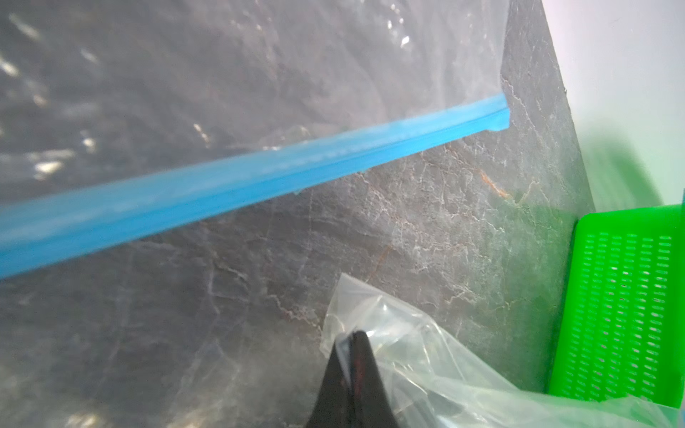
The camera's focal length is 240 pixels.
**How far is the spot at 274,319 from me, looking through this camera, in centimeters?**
10.5 cm.

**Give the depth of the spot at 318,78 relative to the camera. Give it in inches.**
4.3 in.

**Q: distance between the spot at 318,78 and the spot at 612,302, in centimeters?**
40.5 cm.

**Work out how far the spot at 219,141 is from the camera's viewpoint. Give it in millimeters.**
89 mm.

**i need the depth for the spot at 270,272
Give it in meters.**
0.103 m.

